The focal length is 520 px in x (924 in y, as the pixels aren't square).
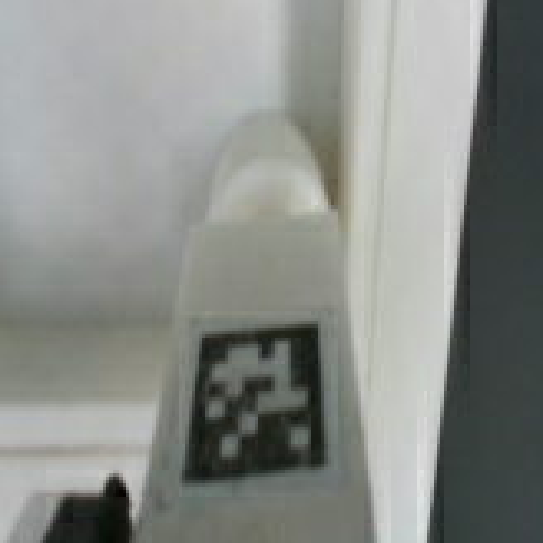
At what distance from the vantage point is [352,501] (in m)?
0.069

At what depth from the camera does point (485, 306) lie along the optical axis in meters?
0.163

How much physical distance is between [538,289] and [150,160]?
12.1cm

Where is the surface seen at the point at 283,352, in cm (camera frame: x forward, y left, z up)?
(8.6, -0.2, -0.7)

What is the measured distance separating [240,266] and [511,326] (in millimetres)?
107

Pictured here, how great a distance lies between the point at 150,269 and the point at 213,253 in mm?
54

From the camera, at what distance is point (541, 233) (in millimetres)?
158

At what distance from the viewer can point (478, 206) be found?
0.155 meters

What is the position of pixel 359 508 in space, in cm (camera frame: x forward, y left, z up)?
(6.8, -1.2, -1.8)

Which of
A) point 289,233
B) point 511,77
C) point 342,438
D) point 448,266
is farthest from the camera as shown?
point 511,77

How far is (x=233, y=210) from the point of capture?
0.120m

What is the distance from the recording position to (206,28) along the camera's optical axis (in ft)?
0.451

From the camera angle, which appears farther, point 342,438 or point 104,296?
point 104,296

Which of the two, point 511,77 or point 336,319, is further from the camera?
point 511,77

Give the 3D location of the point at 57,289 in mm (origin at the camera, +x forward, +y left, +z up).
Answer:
(151, 59, -3)

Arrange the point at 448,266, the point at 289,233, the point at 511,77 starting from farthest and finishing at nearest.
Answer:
the point at 511,77 > the point at 448,266 > the point at 289,233

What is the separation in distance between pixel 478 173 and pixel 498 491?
67 mm

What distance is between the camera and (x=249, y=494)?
71 mm

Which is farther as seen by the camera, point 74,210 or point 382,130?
point 74,210

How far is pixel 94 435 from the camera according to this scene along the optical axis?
5.21 inches

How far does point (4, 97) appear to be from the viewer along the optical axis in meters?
0.139

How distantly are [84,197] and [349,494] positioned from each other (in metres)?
0.101
